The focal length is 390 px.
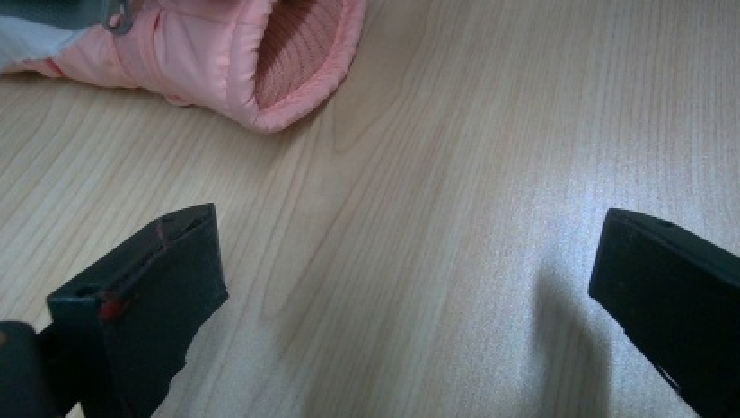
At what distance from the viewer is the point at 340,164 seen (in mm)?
133

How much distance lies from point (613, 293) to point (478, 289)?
3.5 cm

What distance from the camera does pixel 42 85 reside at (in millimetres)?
172

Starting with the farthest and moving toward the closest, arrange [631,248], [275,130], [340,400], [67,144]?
[67,144]
[275,130]
[340,400]
[631,248]

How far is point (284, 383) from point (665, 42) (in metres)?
0.170

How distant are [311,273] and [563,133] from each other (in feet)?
0.304

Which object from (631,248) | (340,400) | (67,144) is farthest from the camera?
(67,144)

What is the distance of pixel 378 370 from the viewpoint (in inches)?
4.12

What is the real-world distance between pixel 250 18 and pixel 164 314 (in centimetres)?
7.9

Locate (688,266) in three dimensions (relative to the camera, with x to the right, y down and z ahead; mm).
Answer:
(54, 10, 65)

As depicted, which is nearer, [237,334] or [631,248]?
[631,248]

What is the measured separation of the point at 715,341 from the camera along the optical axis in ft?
0.204

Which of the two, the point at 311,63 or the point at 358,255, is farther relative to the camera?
the point at 311,63

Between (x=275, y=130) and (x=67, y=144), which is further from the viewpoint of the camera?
(x=67, y=144)

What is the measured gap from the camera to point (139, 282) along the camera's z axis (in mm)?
63

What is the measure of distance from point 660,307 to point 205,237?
0.090 m

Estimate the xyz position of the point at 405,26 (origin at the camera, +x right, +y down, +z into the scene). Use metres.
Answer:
(0.014, -0.074, 0.157)

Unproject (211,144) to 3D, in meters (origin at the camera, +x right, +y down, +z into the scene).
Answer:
(-0.059, -0.024, 0.145)

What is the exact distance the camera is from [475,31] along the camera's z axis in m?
0.151

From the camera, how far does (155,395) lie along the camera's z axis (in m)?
0.068

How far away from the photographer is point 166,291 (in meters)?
0.070

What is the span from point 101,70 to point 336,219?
106 mm

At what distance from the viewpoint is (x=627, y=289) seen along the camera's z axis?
0.258 feet
